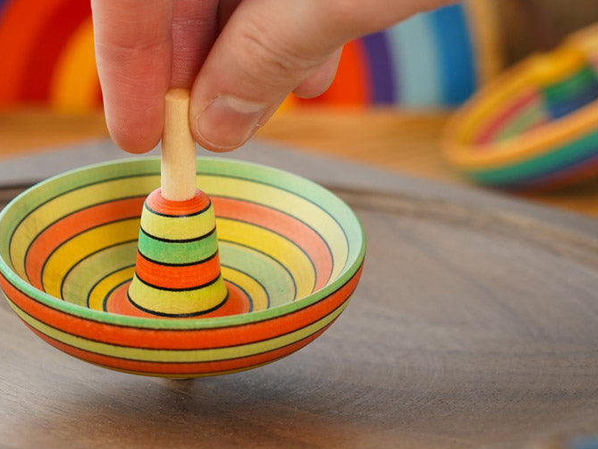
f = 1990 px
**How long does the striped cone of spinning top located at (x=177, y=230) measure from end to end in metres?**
0.044

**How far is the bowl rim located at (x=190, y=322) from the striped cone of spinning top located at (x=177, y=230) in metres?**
0.035

